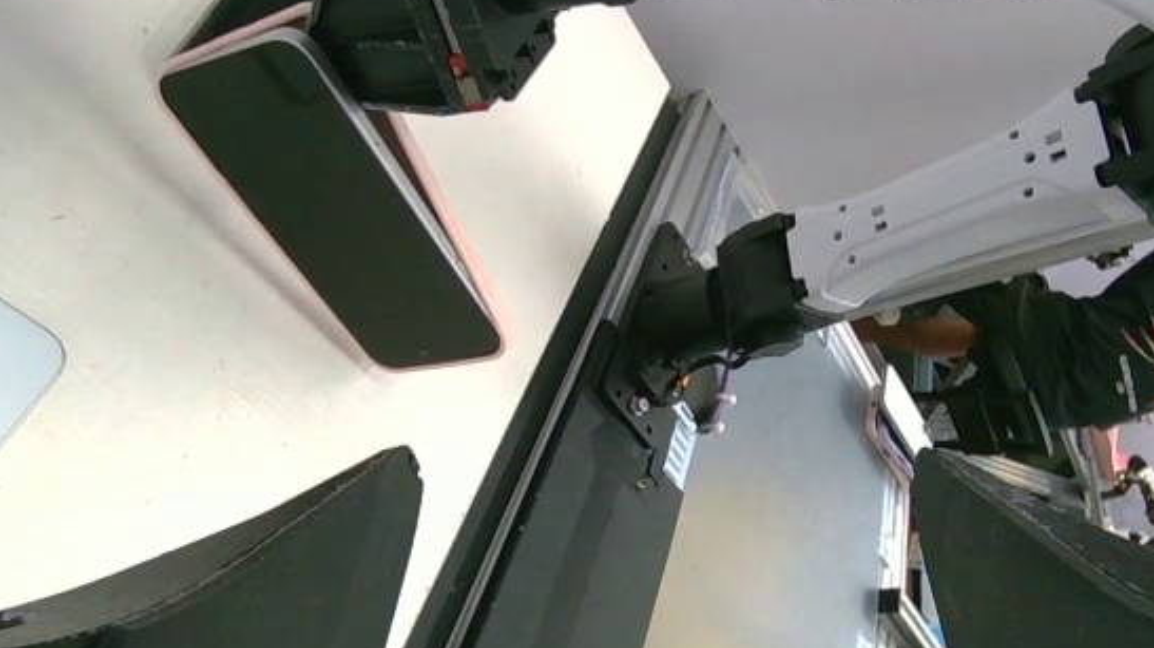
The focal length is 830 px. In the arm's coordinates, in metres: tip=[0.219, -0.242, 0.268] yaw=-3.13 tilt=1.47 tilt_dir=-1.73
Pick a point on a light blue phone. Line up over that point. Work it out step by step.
Light blue phone: pixel (28, 355)
Where the gripper would land: (17, 611)
Offset right in the image: about -0.027 m
Offset up in the image: about 0.080 m
Image right, in the arm's axes = (cos(yaw), sin(yaw)) = (cos(-3.13), sin(-3.13)) = (-1.000, -0.012)
Image up, in the arm's axes = (-sin(yaw), cos(yaw)) = (0.012, -1.000)
Move = offset right * image right + offset up * image up = -0.027 * (-1.000, -0.012) + 0.080 * (0.012, -1.000) = (0.028, -0.080) m
New position = tip + move = (0.219, -0.242) + (0.028, -0.080) = (0.247, -0.322) m
Length of the move = sqrt(0.028^2 + (-0.080)^2) = 0.085 m
Already lined up (within 0.02 m)? 0.085 >= 0.02, so no
